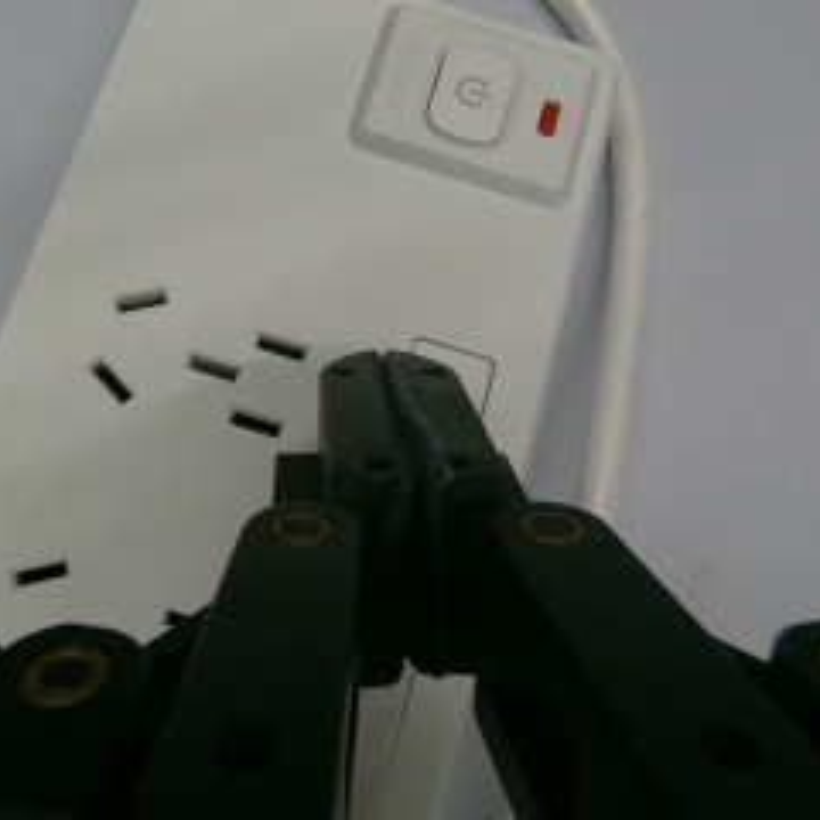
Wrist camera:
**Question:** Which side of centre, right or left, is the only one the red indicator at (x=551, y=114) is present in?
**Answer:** Right

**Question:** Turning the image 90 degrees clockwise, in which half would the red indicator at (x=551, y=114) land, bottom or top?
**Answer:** Bottom

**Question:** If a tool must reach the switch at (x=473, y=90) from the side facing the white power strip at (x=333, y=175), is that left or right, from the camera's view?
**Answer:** Left

